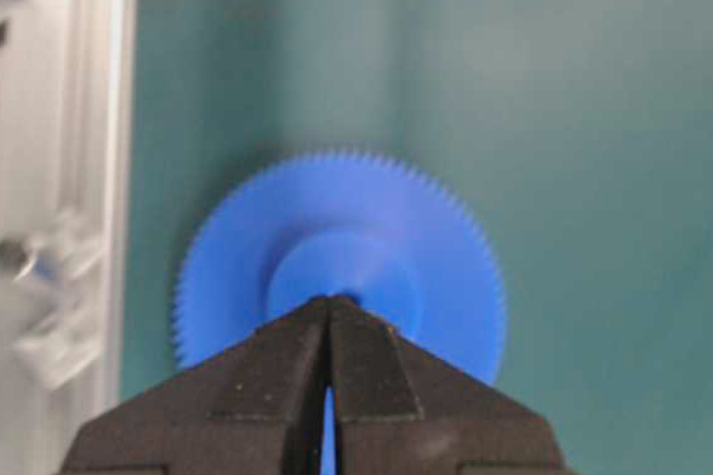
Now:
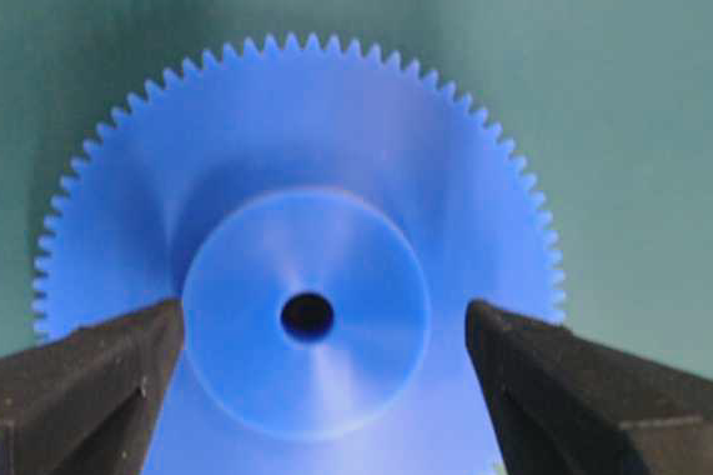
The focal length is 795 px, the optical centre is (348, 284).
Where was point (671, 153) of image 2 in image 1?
[567, 236]
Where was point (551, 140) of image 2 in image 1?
[493, 234]
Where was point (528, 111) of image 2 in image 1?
[478, 218]
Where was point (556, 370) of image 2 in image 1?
on the gripper
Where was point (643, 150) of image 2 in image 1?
[550, 236]
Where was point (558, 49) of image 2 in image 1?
[491, 182]
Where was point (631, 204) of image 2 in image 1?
[548, 268]
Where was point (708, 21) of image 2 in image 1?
[576, 161]
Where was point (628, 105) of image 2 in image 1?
[537, 211]
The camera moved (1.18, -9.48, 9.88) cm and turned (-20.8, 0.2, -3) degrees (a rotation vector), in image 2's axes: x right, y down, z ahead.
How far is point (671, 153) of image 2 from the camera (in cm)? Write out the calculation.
In image 1: (567, 236)
Lens distortion: small
Without the rotation = (567, 236) rotated by (20.8, -0.2, 3) degrees = (594, -61)
Shift in y = -61 - 153 = -214 px
Pixels from centre = -61 - 284 = -345 px
Depth = (focal length * move down - pixels from centre * move ahead) / shift = (795 * (-9.48) - (-345) * 9.88) / (-214) = (-7536.6 - (-3408.6)) / (-214) = -4128 / (-214) = 19.3 cm
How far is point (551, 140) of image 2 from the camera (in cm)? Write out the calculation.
In image 1: (493, 234)
Lens distortion: small
Without the rotation = (493, 234) rotated by (20.8, -0.2, 3) degrees = (514, -68)
Shift in y = -68 - 140 = -208 px
Pixels from centre = -68 - 284 = -352 px
Depth = (focal length * move down - pixels from centre * move ahead) / shift = (795 * (-9.48) - (-352) * 9.88) / (-208) = (-7536.6 - (-3477.76)) / (-208) = -4058.84 / (-208) = 19.5 cm
